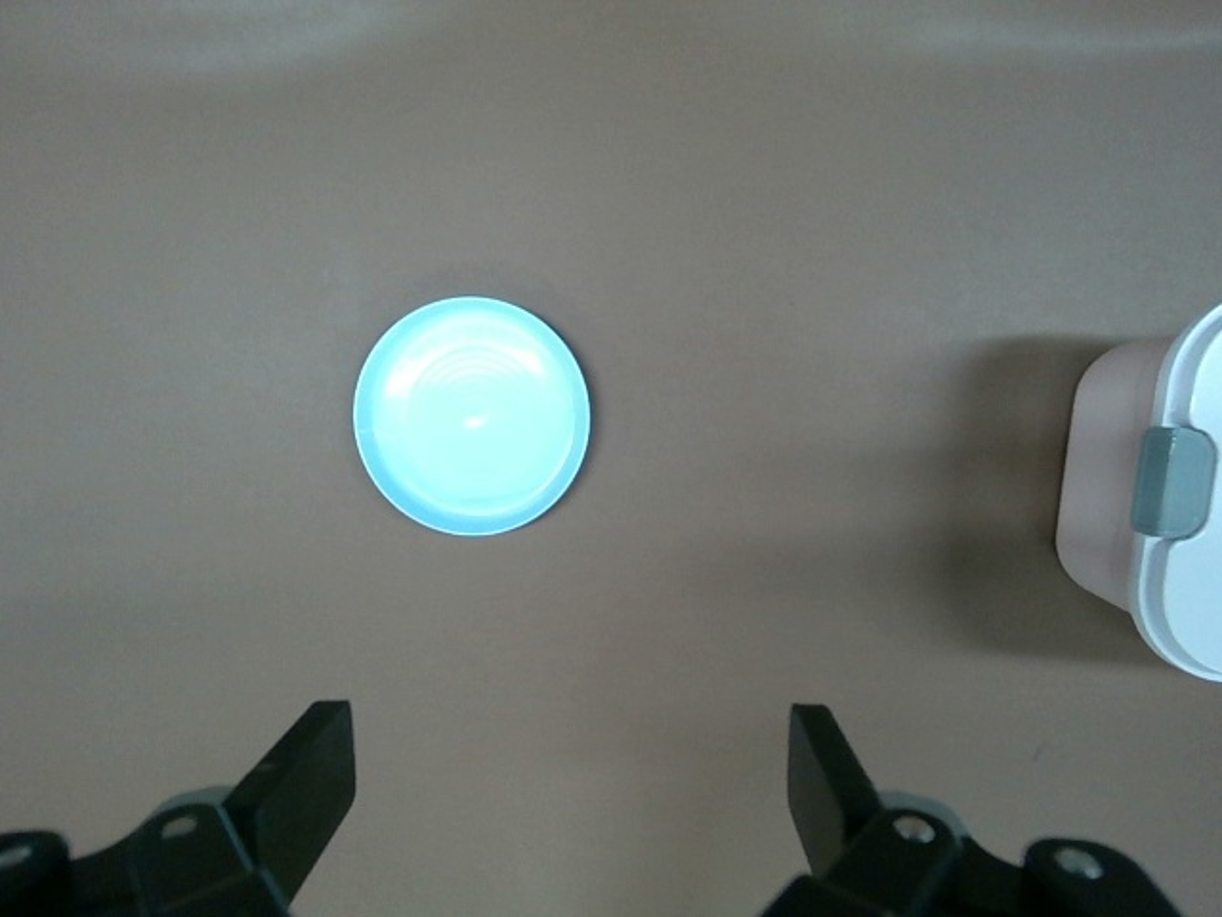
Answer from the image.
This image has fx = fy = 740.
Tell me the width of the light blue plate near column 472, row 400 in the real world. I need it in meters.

0.185 meters

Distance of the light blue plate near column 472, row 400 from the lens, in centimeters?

58.4 centimeters

